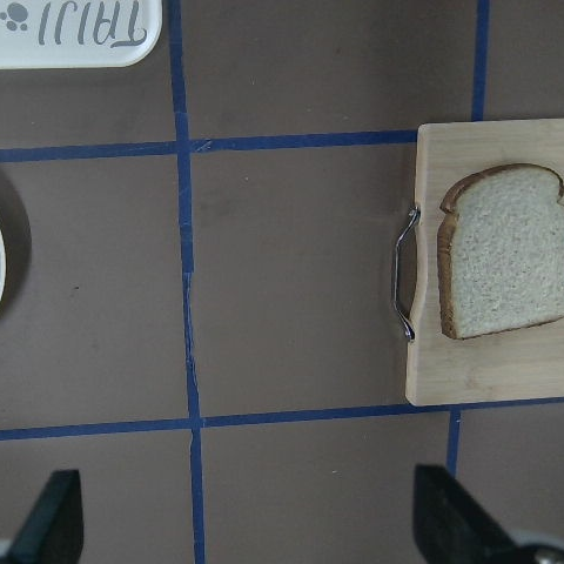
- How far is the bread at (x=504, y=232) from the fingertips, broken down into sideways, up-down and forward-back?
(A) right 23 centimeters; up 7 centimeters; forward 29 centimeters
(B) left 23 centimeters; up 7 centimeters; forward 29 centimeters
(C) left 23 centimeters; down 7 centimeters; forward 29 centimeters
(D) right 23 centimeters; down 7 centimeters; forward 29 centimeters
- (A)
